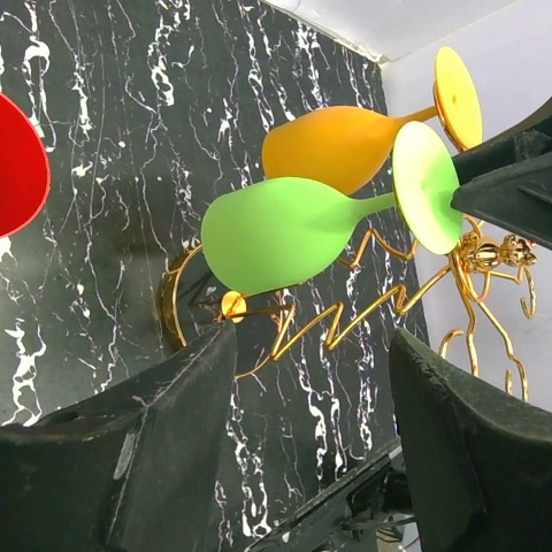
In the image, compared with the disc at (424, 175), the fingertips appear lower.
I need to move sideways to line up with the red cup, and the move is 173mm to the left.
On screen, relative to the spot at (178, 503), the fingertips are higher.
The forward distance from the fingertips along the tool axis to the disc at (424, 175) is 117mm.
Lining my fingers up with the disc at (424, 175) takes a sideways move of 59mm to the right.
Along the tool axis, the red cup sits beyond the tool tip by 123mm.
